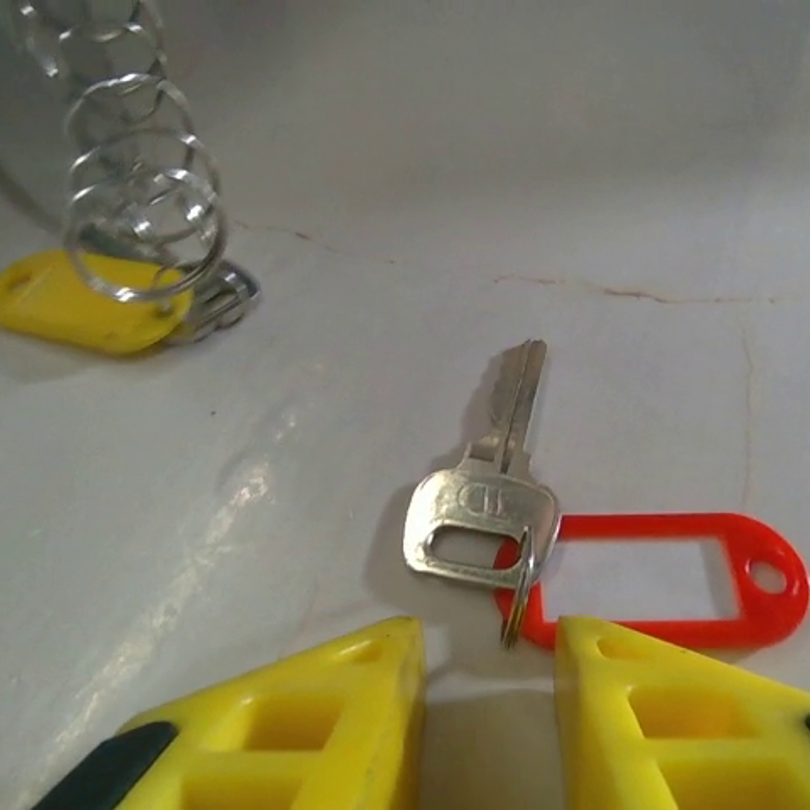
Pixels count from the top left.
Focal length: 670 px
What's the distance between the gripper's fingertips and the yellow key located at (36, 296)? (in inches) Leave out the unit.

4.5

